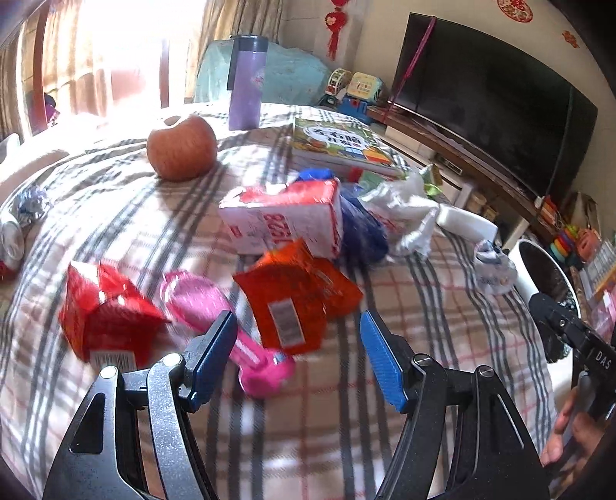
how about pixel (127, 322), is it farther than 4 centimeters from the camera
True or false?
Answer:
True.
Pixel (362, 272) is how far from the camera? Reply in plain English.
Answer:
The picture puts pixel (362, 272) at a depth of 19.6 centimeters.
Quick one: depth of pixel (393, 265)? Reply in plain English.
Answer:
In this image, the depth of pixel (393, 265) is roughly 20.8 centimeters.
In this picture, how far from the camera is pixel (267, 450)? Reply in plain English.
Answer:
Pixel (267, 450) sits 9.8 centimeters from the camera.
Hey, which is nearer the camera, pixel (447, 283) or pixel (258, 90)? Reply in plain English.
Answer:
Out of pixel (447, 283) and pixel (258, 90), closest to the camera is pixel (447, 283).
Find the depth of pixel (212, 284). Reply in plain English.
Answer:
Pixel (212, 284) is at a depth of 15.6 centimeters.
